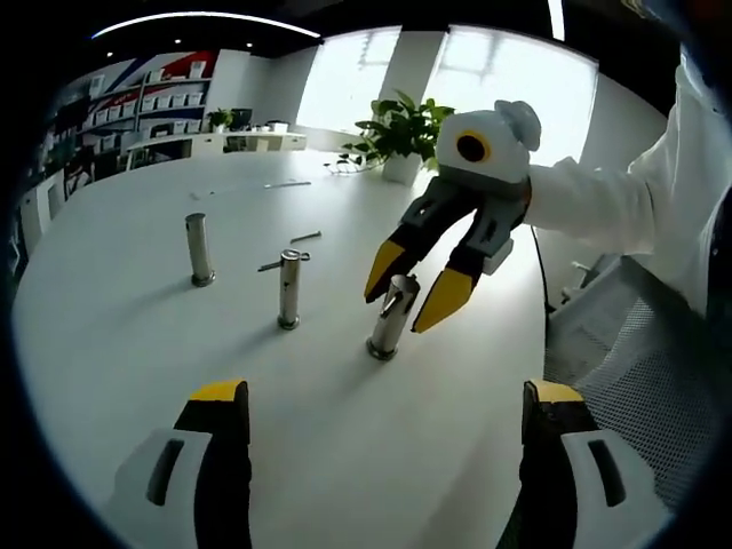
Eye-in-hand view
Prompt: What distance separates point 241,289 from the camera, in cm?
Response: 19.5

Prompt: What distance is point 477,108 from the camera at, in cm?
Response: 193.0

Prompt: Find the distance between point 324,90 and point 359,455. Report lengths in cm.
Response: 431.5

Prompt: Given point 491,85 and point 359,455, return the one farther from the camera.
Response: point 491,85

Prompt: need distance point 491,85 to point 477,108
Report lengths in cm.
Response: 34.4

